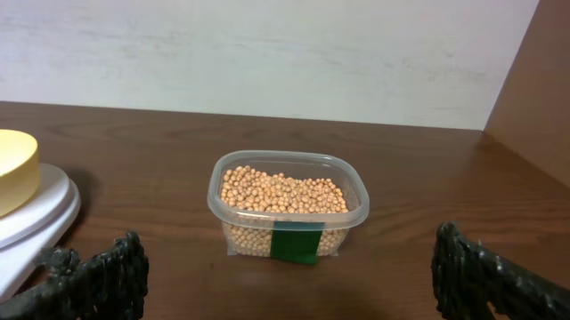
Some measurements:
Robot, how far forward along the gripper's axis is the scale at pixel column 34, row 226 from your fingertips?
The scale at pixel column 34, row 226: 142 mm.

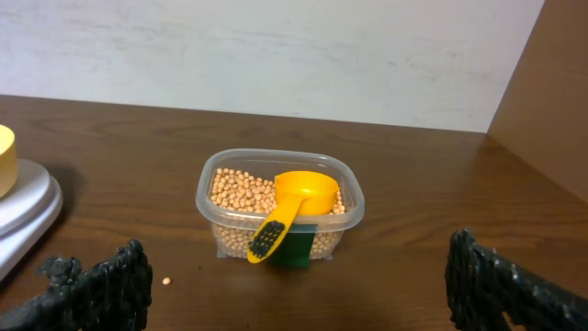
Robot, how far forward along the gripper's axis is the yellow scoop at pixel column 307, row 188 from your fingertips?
The yellow scoop at pixel column 307, row 188: 198 mm.

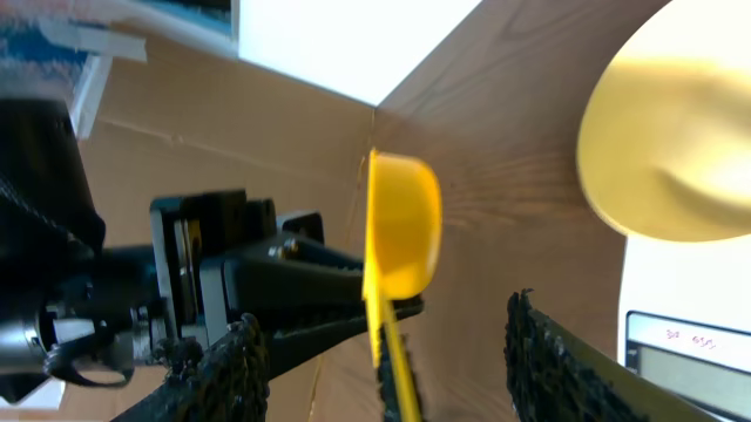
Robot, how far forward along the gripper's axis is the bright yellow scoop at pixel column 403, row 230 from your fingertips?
The bright yellow scoop at pixel column 403, row 230: 52 mm.

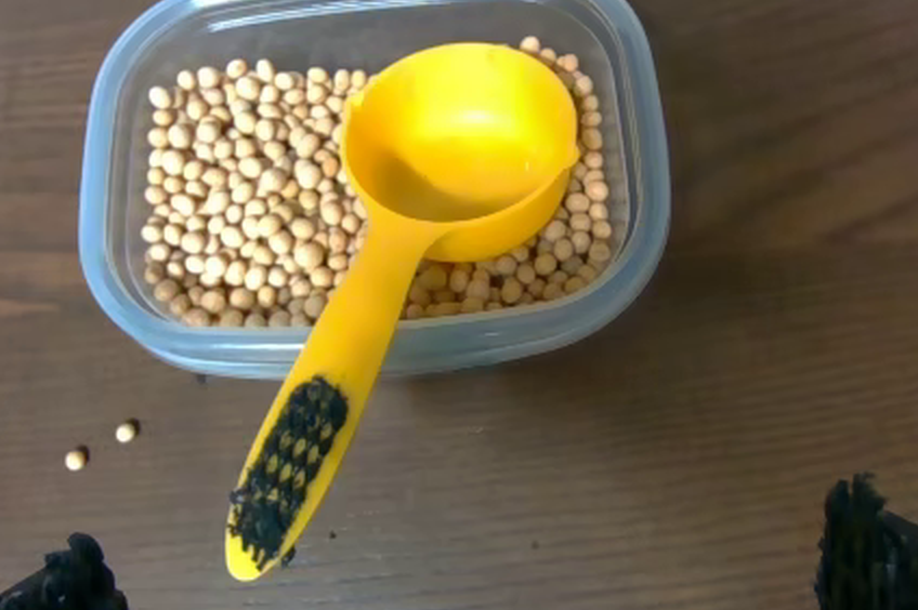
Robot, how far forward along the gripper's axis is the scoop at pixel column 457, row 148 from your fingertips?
The scoop at pixel column 457, row 148: 148 mm.

